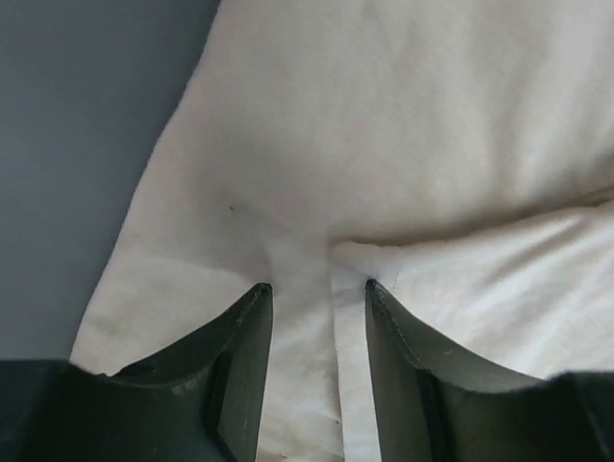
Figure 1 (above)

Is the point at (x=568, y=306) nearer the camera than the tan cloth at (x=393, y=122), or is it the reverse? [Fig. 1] Looks like the tan cloth at (x=393, y=122).
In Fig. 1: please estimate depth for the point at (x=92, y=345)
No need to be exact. Estimated at 7 inches.
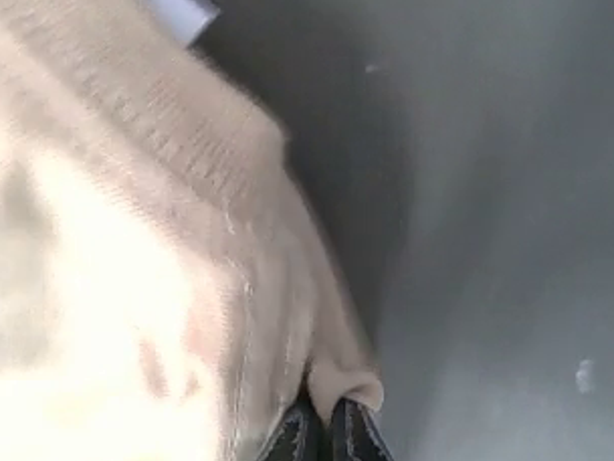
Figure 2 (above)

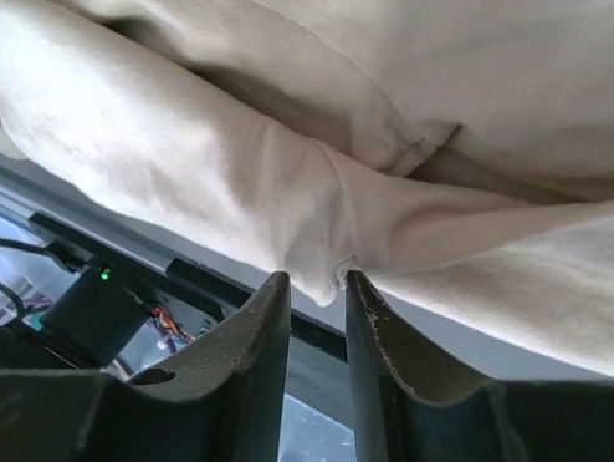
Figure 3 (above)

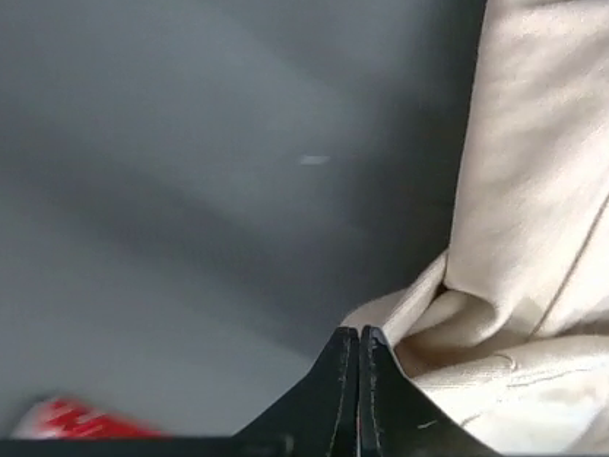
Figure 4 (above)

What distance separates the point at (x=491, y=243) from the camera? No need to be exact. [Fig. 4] The camera is 7 inches from the point at (x=491, y=243).
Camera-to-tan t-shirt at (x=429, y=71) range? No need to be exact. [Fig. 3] The depth is 4 inches.
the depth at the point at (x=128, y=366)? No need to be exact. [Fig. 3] About 27 inches.
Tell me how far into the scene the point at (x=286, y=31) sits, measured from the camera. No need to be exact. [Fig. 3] The camera is 5 inches from the point at (x=286, y=31).
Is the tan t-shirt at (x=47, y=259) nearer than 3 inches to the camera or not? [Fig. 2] No.
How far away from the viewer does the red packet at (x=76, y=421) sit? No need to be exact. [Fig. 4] 11 inches or so.
